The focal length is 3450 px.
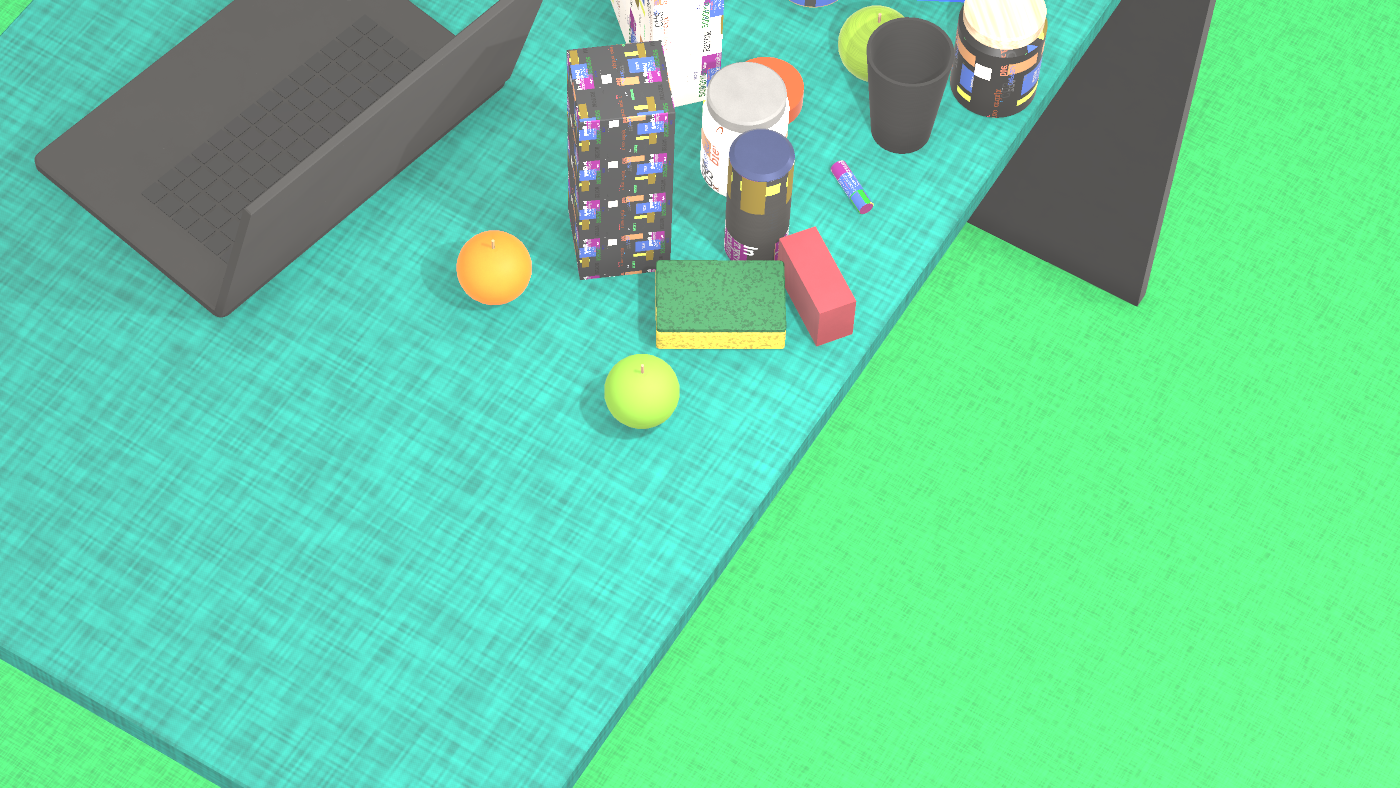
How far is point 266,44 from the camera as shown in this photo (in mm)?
2971

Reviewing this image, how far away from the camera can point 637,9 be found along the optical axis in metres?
2.908

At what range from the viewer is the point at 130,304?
2.837 meters

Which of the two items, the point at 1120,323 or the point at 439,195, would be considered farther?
the point at 1120,323

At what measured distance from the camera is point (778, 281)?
2.828 metres

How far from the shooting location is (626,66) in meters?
2.710

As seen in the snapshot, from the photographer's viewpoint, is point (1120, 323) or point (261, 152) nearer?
point (261, 152)

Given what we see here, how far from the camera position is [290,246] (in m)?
2.816

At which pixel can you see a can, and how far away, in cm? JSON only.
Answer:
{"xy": [758, 194], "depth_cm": 277.5}

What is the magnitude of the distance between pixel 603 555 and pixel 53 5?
73.1cm

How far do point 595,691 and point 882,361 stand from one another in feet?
3.941

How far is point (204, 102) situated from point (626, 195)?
0.409 metres

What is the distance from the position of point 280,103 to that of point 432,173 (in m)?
0.146

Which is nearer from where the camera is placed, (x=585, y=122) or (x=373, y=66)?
(x=585, y=122)

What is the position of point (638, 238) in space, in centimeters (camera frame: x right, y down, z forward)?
(-5.0, -12.7, 282.3)

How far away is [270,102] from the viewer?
2.936 metres

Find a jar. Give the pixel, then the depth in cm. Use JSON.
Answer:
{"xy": [998, 55], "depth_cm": 288.6}

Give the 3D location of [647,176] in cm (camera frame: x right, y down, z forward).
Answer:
(-4.2, -17.4, 275.2)

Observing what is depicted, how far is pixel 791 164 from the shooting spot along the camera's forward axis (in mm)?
2769
